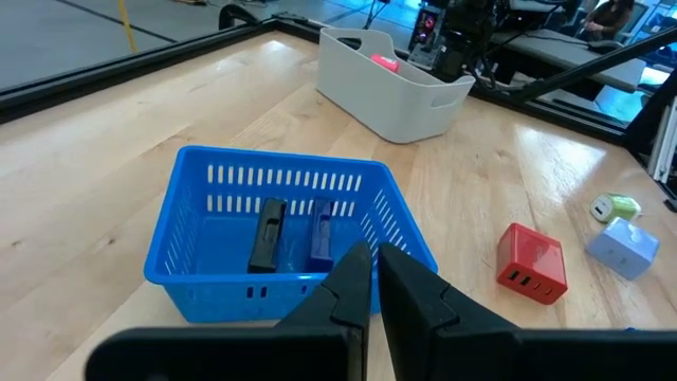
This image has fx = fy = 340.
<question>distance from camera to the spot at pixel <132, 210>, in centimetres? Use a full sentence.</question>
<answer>The spot at pixel <132, 210> has a depth from the camera of 25.9 cm.</answer>
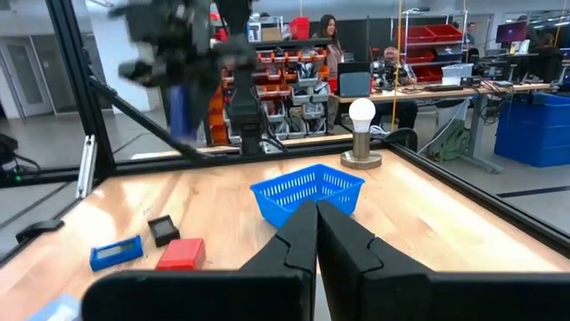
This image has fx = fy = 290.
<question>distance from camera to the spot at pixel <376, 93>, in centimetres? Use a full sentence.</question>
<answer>The spot at pixel <376, 93> has a depth from the camera of 224.9 cm.</answer>
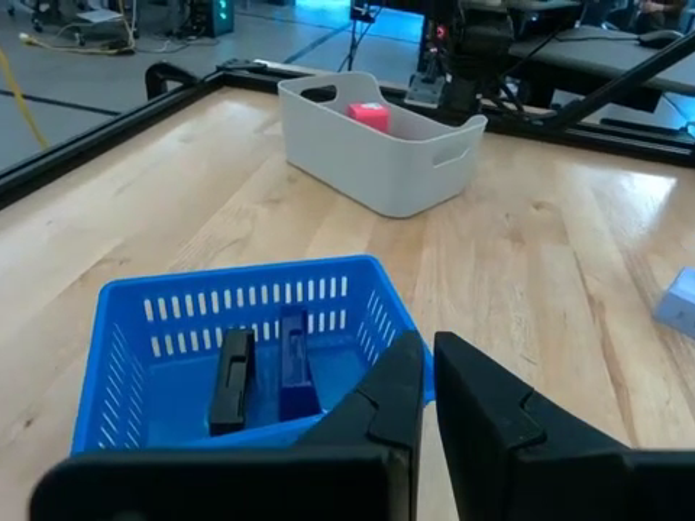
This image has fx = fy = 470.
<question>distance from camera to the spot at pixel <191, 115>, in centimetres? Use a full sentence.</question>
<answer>The spot at pixel <191, 115> has a depth from the camera of 63.6 cm.</answer>
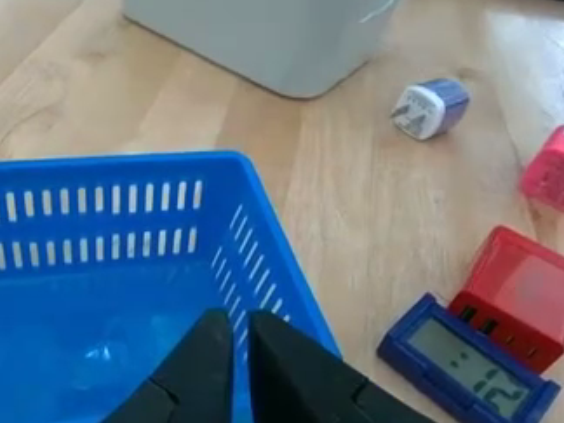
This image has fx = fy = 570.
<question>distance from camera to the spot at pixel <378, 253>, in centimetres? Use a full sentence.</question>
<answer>The spot at pixel <378, 253> has a depth from the camera of 30.3 cm.</answer>
